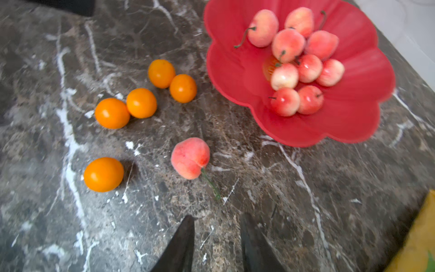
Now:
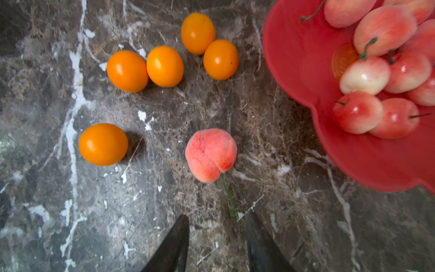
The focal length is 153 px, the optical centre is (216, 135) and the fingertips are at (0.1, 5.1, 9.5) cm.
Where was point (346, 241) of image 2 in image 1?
[305, 194]
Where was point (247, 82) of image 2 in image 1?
[207, 99]
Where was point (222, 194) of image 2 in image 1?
[207, 187]
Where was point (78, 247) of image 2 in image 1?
[96, 269]
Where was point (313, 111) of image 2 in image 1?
[251, 108]
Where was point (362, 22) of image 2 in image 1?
[274, 42]
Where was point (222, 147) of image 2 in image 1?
[197, 149]
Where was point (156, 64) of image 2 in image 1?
[135, 102]
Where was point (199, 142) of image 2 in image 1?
[179, 150]
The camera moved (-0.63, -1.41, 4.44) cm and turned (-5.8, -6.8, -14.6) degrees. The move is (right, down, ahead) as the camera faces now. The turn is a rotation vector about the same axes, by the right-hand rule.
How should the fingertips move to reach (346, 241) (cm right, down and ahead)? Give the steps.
Match in image 1: (305, 194)
Lens distortion: small
Without the rotation = (305, 194) rotated by (5.8, 6.8, 14.6) degrees = (310, 204)
Shift in y = 204 - 241 = -37 px
Pixels from centre = 204 - 135 = 69 px
Depth = (focal length × move down - pixels from centre × move ahead) / shift = (153 × (-1.41) - 69 × 4.44) / (-37) = (-215.73 - 306.36) / (-37) = -522.09 / (-37) = 14.1 cm
Right of the camera ≈ 12.0 cm
Down from the camera ≈ 9.2 cm
Offset = (right, down, depth) - fingertips = (12.0, 9.2, 14.1) - (0.1, 5.1, 9.5) = (11.9, 4.1, 4.6) cm
Between the fingers? no
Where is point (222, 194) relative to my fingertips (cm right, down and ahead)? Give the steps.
Match in image 1: (207, 187)
Lens distortion: small
Without the rotation = (207, 187) rotated by (5.8, 6.8, 14.6) degrees = (215, 169)
Shift in y = 169 - 194 = -25 px
Pixels from centre = 169 - 135 = 34 px
Depth = (focal length × move down - pixels from centre × move ahead) / shift = (153 × (-1.41) - 34 × 4.44) / (-25) = (-215.73 - 150.96) / (-25) = -366.69 / (-25) = 14.7 cm
Right of the camera ≈ 0.5 cm
Down from the camera ≈ 5.3 cm
Offset = (right, down, depth) - fingertips = (0.5, 5.3, 14.7) - (0.1, 5.1, 9.5) = (0.4, 0.2, 5.2) cm
Between the fingers? no
